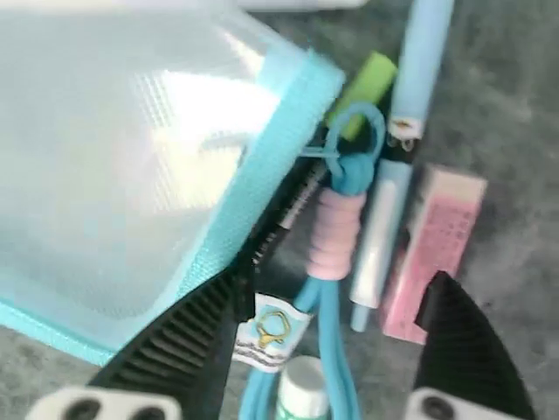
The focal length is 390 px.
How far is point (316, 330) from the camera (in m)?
0.155
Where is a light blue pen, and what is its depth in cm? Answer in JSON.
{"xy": [418, 60], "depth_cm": 11.8}
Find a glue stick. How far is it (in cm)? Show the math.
Position in the image: (302, 388)
Opposite edges: (279, 387), (324, 387)
Span in pixels = 324 - 279 = 45 px
Real span ≈ 1.8 cm
Distance from the camera = focal length × real span / span in pixels = 390 × 1.8 / 45 = 15.6 cm
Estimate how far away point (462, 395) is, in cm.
7.9
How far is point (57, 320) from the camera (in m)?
0.152
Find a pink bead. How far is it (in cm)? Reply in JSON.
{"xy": [335, 237], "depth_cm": 13.2}
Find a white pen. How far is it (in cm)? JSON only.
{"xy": [376, 246], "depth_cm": 13.5}
